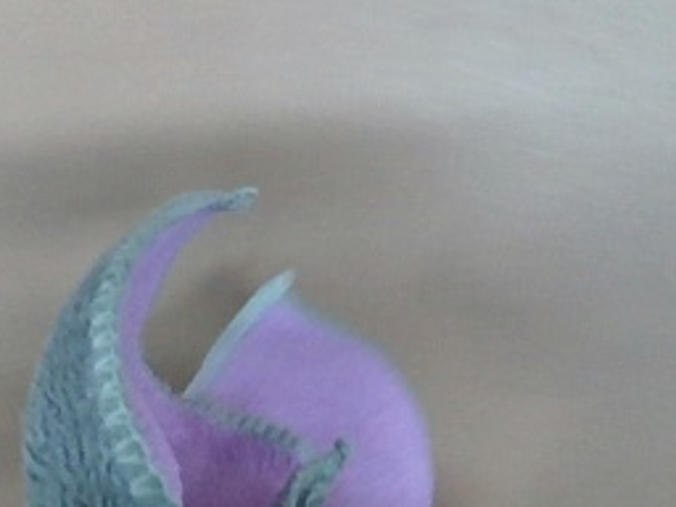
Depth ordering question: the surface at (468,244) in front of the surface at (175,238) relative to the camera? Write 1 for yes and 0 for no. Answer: 0
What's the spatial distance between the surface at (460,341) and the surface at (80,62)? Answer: 0.16 m
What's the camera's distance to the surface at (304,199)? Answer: 0.34 m
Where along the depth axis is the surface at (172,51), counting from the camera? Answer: 0.34 m
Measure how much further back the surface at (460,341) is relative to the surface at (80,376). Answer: 0.20 m
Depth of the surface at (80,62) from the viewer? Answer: 0.34 m
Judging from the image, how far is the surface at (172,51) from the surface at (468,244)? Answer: 0.12 m
